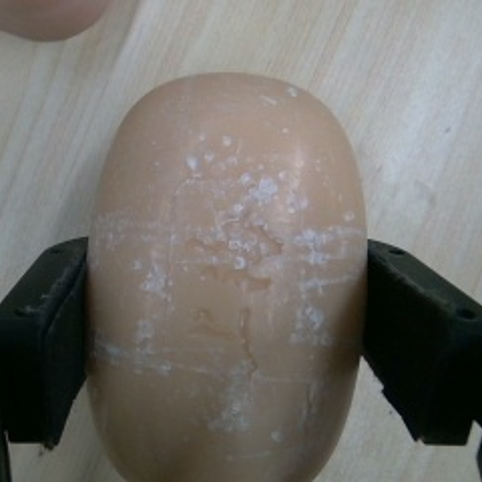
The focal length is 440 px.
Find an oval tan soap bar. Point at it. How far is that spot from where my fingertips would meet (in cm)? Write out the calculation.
Where the fingertips would meet: pixel (220, 270), depth ≈ 11.4 cm
Oval tan soap bar: pixel (227, 246), depth ≈ 7.2 cm
Forward = object depth - fingertip depth = 7.2 - 11.4 = -4.2 cm
Right of the fingertips ≈ -0.2 cm
Down from the fingertips ≈ -0.7 cm
Distance = √(forward² + right² + down²) = √((-4.2)² + (-0.2)² + (-0.7)²) = 4.3 cm
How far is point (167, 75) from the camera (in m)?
0.127
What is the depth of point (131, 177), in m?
0.078
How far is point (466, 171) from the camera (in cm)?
12.7
